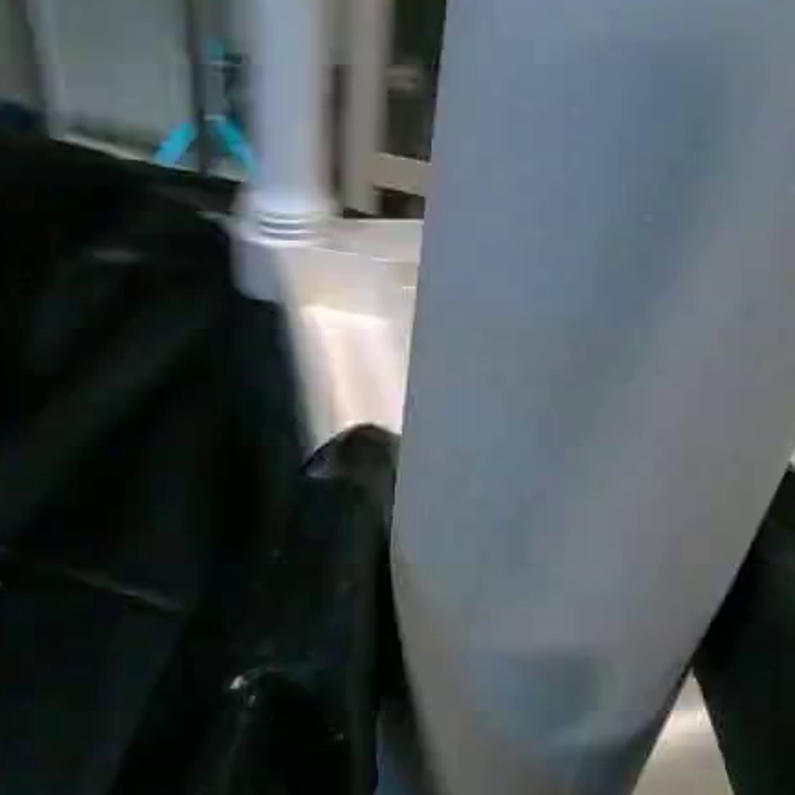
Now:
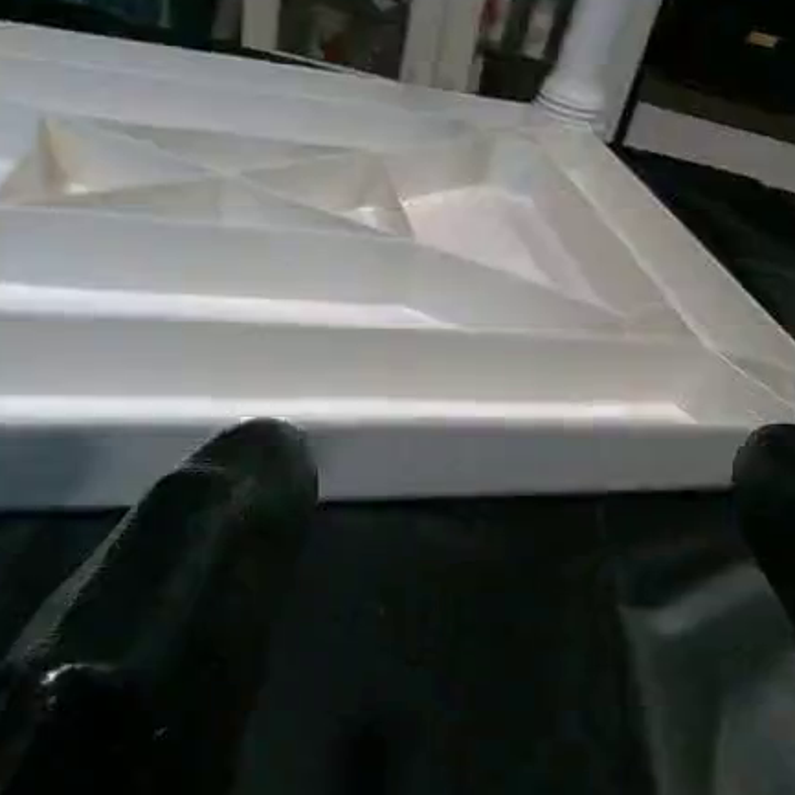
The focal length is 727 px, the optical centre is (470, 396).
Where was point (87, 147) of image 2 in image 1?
out of view
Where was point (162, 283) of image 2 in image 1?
out of view
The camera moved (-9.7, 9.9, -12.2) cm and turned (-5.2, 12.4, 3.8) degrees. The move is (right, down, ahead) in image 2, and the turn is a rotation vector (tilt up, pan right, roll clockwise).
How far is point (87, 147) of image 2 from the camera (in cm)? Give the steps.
In image 1: out of view, so can't triangulate
Depth by eye ≈ 29.4 cm
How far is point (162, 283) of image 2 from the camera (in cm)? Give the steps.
In image 1: out of view, so can't triangulate
Depth by eye ≈ 26.9 cm
